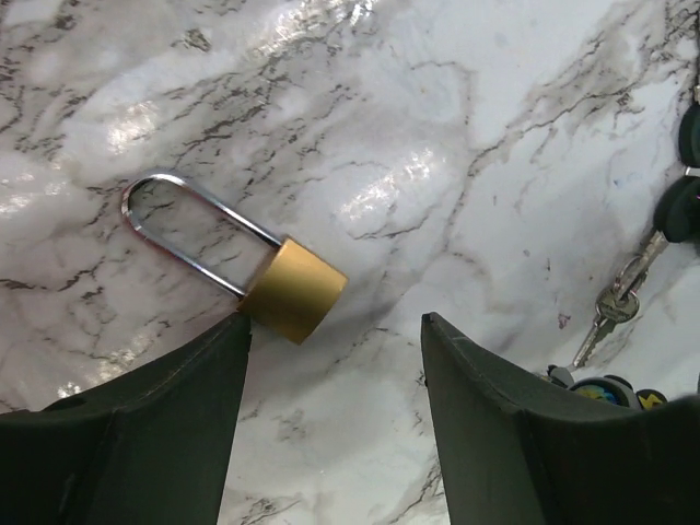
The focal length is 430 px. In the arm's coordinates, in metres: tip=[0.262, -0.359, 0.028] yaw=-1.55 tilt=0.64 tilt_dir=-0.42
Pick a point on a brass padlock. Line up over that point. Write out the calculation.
Brass padlock: pixel (295, 289)
Spot straight below the gripper: (325, 308)
Gap right in the picture ≈ -0.013 m
Gap up in the picture ≈ 0.014 m
Picture right, in the arm's axes = (cos(yaw), sin(yaw)) = (cos(-1.55), sin(-1.55)) = (0.021, -1.000)
Picture up, in the arm's axes = (-sin(yaw), cos(yaw)) = (1.000, 0.021)
Move = gap right · picture right + gap up · picture up = -0.013 · (0.021, -1.000) + 0.014 · (1.000, 0.021) = (0.014, 0.013) m
Goal = tip + move = (0.262, -0.359) + (0.014, 0.013) = (0.276, -0.346) m
Distance to move = √(0.014² + 0.013²) = 0.019 m
Already lined up (within 0.02 m)? 0.019 < 0.02, so yes
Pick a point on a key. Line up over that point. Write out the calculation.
Key: pixel (614, 311)
Spot straight below the gripper: (325, 308)
Gap right in the picture ≈ 0.138 m
Gap up in the picture ≈ -0.018 m
Picture right, in the arm's axes = (cos(yaw), sin(yaw)) = (cos(-1.55), sin(-1.55)) = (0.021, -1.000)
Picture up, in the arm's axes = (-sin(yaw), cos(yaw)) = (1.000, 0.021)
Move = gap right · picture right + gap up · picture up = 0.138 · (0.021, -1.000) + (-0.018) · (1.000, 0.021) = (-0.015, -0.138) m
Goal = tip + move = (0.262, -0.359) + (-0.015, -0.138) = (0.247, -0.497) m
Distance to move = √((-0.015)² + (-0.138)²) = 0.139 m
Already lined up (within 0.02 m)? 0.139 ≥ 0.02, so no
